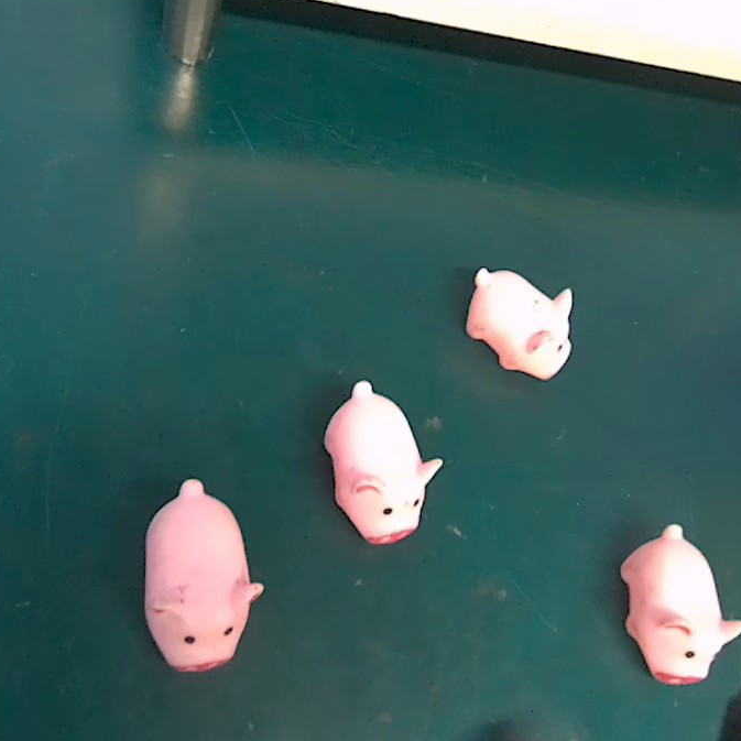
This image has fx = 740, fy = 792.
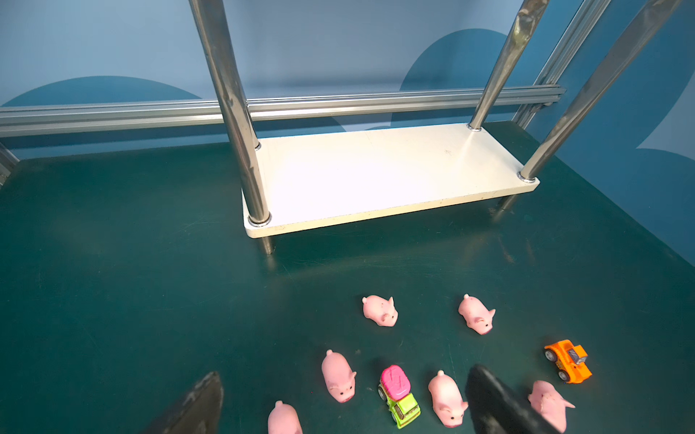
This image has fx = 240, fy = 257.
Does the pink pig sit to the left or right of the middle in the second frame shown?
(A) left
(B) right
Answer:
(B)
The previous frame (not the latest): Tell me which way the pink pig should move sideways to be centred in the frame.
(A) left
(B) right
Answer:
(B)
